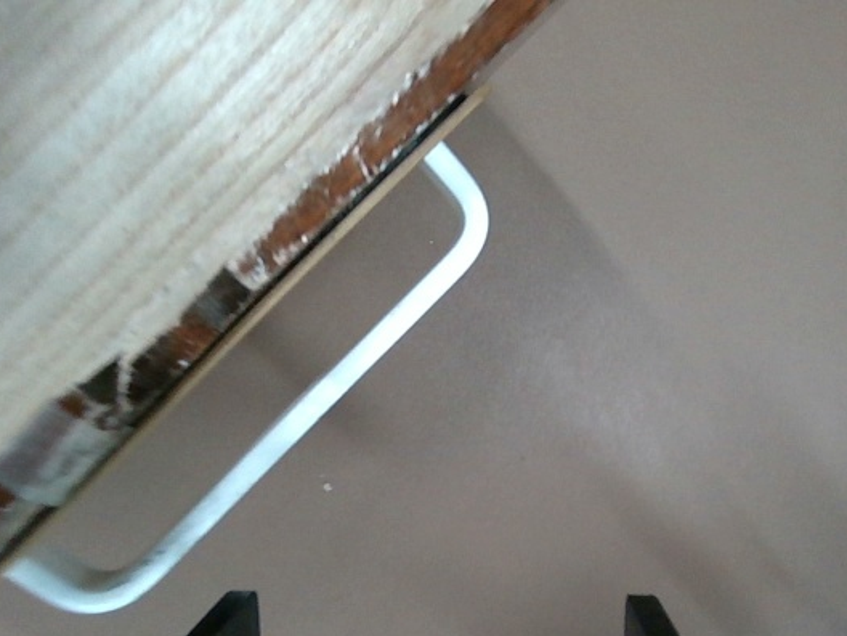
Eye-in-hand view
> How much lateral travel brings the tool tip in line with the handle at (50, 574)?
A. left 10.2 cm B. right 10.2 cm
A
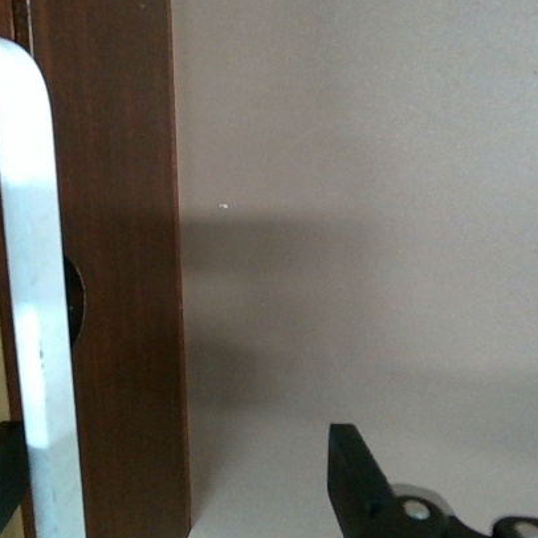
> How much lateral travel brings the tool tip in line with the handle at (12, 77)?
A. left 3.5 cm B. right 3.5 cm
A
